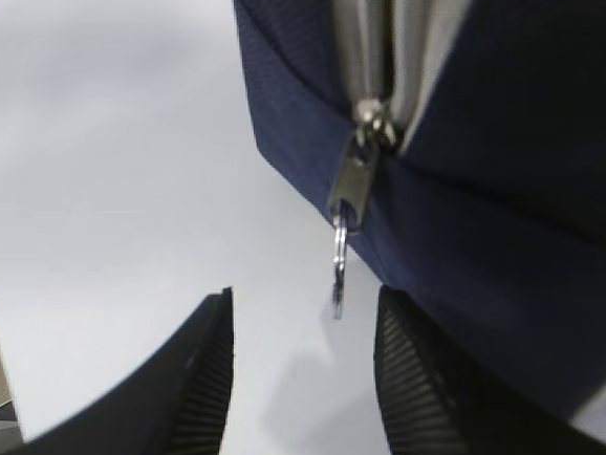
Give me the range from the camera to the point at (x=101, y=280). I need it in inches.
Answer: Approx. 7.8 in.
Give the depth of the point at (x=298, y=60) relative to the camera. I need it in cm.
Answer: Approx. 9.7 cm.
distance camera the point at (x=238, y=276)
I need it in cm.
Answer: Approx. 19.5 cm.
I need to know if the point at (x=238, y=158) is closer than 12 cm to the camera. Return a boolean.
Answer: False
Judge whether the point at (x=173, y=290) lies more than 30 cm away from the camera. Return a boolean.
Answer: False
